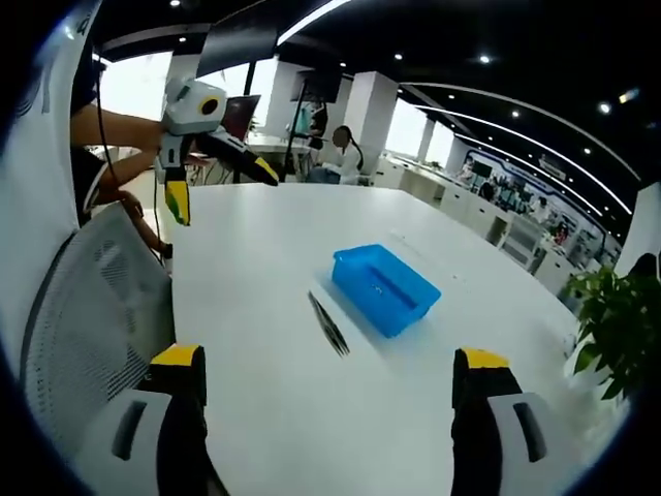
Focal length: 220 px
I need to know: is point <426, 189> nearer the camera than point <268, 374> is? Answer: No
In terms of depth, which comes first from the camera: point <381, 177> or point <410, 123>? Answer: Point <381, 177>
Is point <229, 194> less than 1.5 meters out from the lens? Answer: Yes
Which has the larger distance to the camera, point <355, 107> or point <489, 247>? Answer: Point <355, 107>
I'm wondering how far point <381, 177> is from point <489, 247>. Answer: 2.89 meters
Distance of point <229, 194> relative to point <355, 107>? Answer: 4.24 meters
